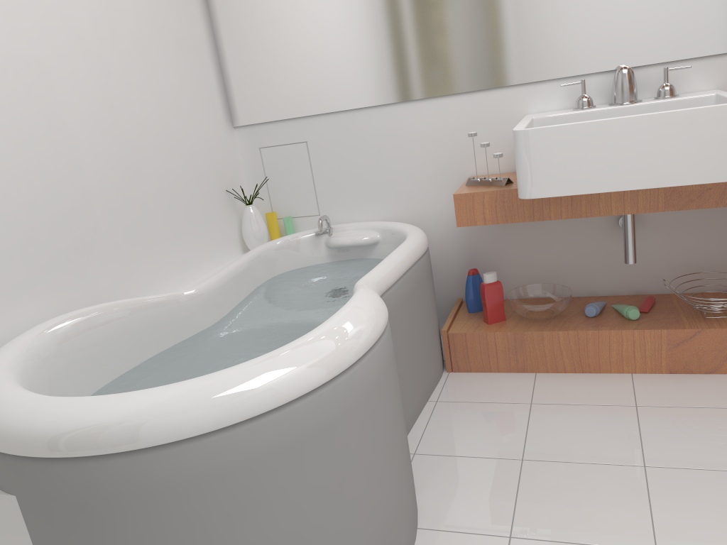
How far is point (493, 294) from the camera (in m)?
2.43
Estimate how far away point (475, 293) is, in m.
2.57
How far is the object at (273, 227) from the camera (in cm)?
291.4
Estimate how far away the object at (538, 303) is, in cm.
245.4
